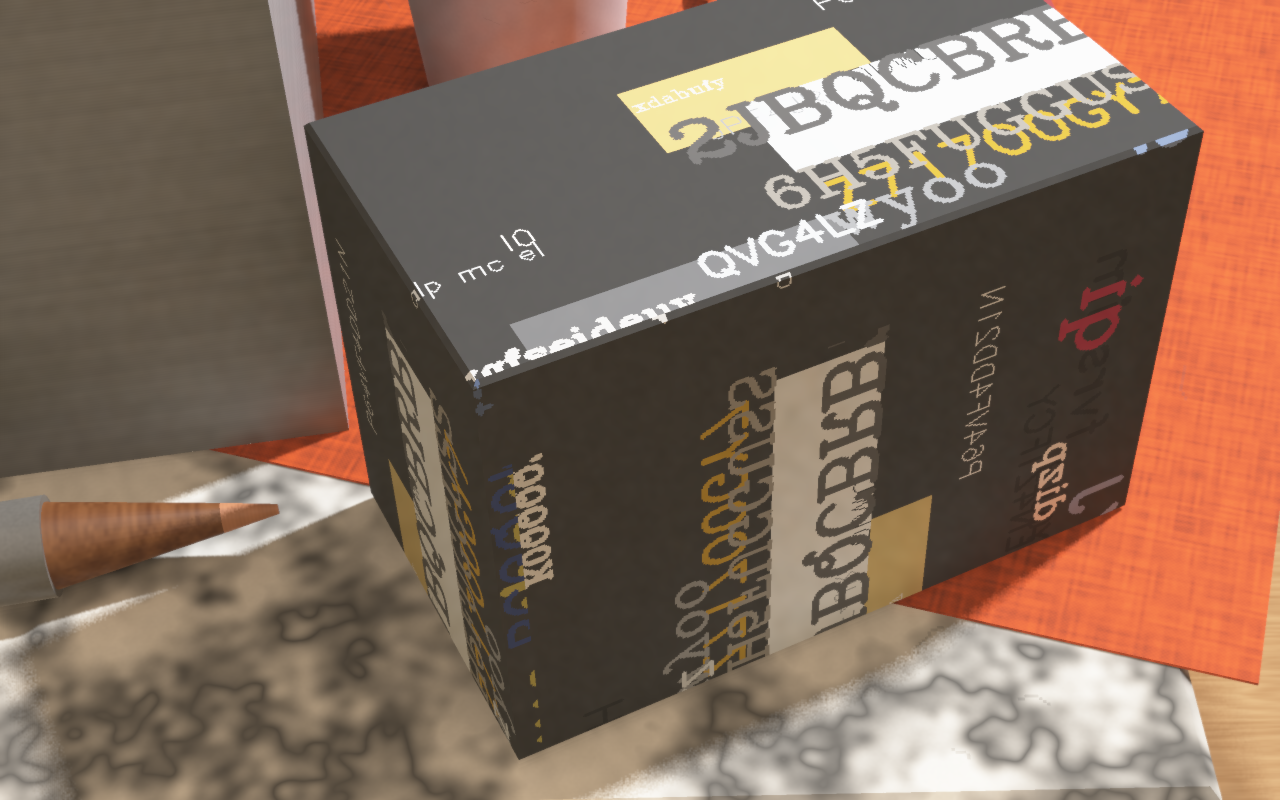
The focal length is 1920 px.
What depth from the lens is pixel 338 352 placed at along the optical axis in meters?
0.369

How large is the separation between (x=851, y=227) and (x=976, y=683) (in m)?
0.090

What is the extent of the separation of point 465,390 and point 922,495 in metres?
0.093

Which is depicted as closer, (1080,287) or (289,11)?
(1080,287)

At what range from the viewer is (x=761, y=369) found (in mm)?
278

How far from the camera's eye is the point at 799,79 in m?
0.302

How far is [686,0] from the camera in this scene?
1.558 feet

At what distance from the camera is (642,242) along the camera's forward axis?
0.274m

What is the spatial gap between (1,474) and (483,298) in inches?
5.51

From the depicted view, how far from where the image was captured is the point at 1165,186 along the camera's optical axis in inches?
11.61

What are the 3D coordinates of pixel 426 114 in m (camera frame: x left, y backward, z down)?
(0.033, -0.298, -0.044)

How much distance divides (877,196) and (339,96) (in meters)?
0.203

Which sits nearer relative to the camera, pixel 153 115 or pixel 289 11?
pixel 153 115

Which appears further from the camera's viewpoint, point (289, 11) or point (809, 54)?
point (289, 11)

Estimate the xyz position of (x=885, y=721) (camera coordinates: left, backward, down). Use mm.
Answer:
(-40, -317, 53)

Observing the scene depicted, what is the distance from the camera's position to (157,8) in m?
0.301

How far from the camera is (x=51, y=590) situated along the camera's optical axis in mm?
333
